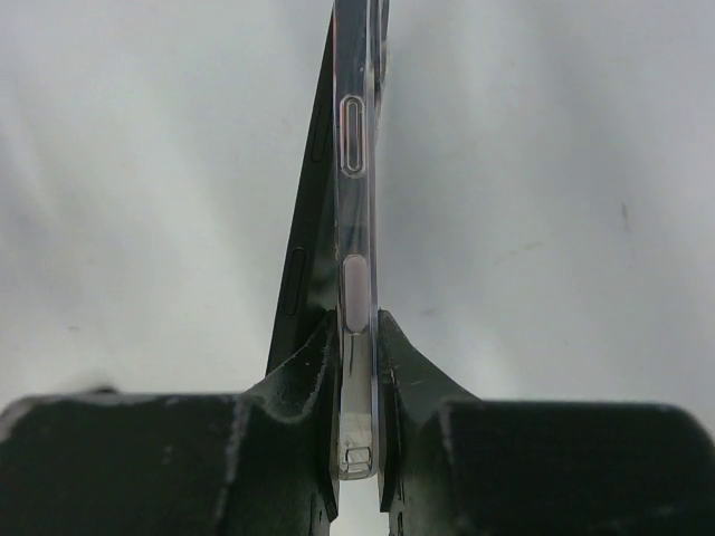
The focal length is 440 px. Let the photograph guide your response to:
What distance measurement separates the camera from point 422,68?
0.211 metres

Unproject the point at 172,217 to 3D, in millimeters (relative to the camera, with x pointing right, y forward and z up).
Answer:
(-120, 275, 34)

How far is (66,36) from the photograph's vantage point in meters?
0.278

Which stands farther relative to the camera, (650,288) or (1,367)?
(1,367)

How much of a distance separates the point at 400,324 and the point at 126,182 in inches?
7.86

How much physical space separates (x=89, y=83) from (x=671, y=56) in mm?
321

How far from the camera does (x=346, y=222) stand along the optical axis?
11.4cm

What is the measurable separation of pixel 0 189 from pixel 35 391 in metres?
0.161

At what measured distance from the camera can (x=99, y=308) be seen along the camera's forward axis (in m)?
0.310

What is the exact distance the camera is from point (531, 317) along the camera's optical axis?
21.5 cm

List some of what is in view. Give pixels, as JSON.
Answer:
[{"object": "clear phone case", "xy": [353, 168]}]

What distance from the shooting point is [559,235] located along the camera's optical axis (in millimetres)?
203

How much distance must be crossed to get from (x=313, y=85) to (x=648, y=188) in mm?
168

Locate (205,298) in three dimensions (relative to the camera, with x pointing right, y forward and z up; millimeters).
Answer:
(-101, 278, -18)

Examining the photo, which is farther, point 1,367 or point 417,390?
point 1,367

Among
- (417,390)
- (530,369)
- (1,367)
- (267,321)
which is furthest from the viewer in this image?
(1,367)

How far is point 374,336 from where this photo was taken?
0.117 metres

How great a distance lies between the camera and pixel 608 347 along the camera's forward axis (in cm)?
20.6
